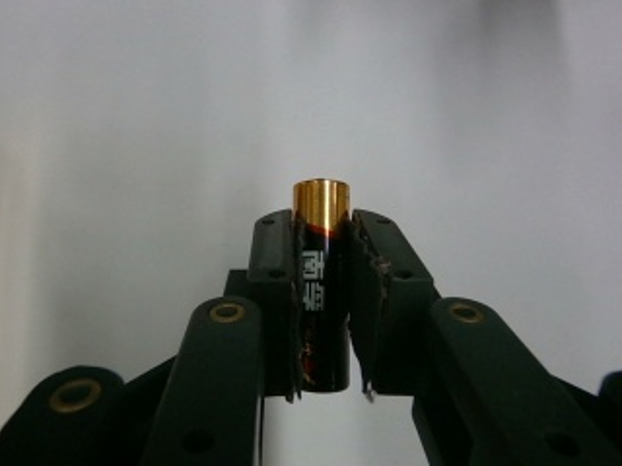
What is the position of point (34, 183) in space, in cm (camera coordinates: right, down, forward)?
(-12.6, -2.3, 18.2)

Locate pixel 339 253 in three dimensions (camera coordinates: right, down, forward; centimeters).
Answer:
(0.6, 0.5, 9.7)

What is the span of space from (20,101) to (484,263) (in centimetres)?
22.7

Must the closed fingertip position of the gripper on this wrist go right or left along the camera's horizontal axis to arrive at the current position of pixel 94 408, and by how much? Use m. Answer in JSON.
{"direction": "left", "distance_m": 0.030}

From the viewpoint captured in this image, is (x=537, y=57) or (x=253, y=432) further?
(x=537, y=57)

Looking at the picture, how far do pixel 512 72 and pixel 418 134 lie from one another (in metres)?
0.059

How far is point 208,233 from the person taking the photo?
18.2cm

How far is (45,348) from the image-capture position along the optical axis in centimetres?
16.5

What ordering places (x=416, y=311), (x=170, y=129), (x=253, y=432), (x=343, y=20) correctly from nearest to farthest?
(x=253, y=432)
(x=416, y=311)
(x=170, y=129)
(x=343, y=20)

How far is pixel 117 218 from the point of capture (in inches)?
7.12

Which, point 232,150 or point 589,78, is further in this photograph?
point 589,78

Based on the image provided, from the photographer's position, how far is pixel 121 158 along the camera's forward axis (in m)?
0.188

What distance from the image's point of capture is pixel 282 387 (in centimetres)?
8.0

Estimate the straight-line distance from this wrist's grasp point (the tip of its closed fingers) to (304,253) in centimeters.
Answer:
1.9

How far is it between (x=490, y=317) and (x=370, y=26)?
7.27 inches

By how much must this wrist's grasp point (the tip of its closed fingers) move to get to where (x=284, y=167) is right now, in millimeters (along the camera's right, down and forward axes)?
(-14, -37, 78)

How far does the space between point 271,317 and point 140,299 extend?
116 millimetres

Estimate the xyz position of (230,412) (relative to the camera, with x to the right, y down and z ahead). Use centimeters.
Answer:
(-1.0, 2.2, 5.1)

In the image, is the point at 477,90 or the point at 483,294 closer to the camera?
the point at 483,294

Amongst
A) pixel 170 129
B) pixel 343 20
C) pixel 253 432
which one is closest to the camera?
pixel 253 432

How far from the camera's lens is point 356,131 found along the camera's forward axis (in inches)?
7.82

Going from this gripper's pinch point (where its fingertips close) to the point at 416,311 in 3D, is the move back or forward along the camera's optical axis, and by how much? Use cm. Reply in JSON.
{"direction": "back", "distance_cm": 3.9}

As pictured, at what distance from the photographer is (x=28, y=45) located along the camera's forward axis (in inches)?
7.88

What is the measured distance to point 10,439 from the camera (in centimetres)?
4.8

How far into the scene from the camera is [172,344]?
6.65 inches

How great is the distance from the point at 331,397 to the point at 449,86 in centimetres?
15.3

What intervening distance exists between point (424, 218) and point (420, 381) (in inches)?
4.84
